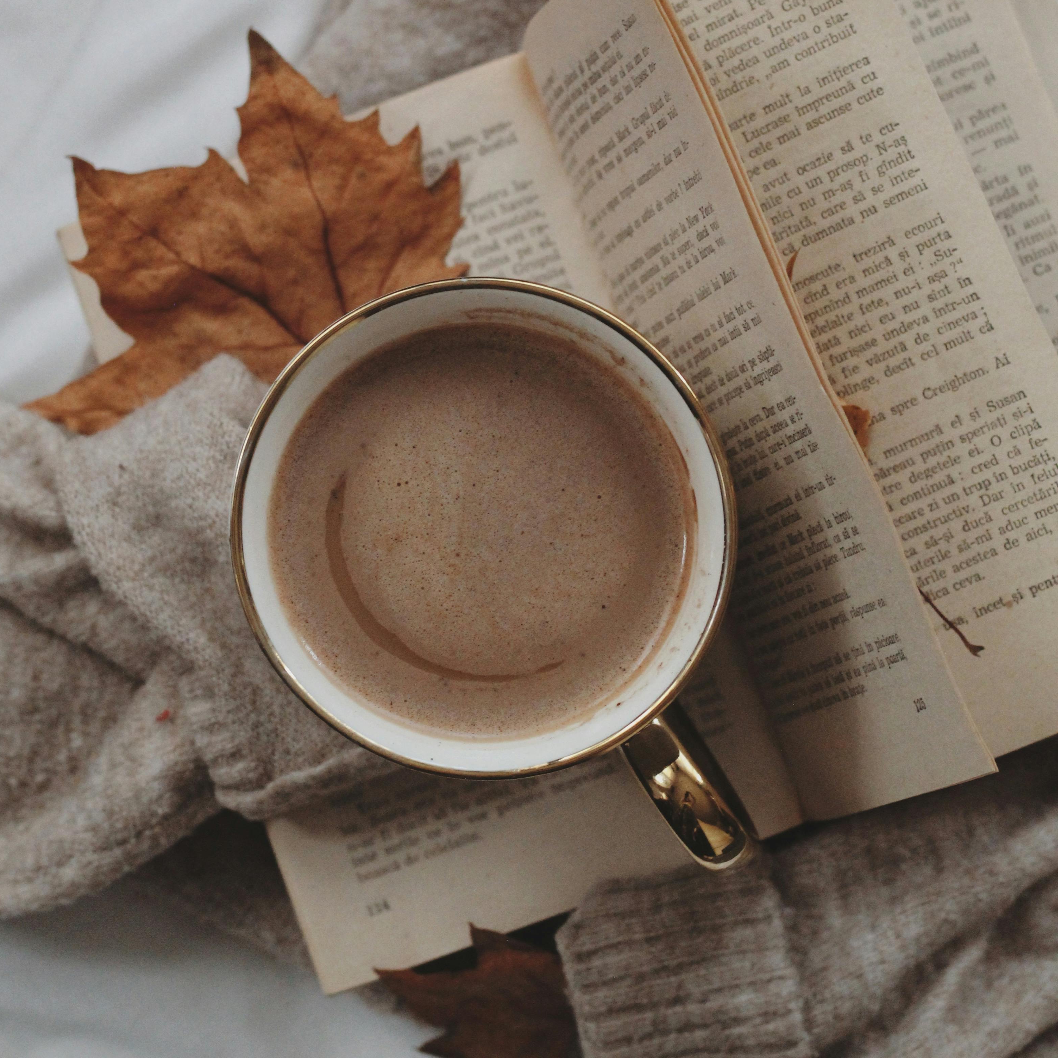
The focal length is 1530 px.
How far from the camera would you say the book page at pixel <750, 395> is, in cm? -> It's about 29.9 cm away.
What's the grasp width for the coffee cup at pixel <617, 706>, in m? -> I'd put it at 0.092 m.
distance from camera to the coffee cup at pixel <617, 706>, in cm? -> Close to 29.6 cm.
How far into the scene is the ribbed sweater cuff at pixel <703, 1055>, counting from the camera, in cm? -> That's 32.5 cm.
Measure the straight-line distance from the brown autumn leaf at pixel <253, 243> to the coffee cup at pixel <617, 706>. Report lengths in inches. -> It's about 5.1 in.
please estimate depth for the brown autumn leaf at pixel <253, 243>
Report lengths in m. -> It's 0.336 m away.
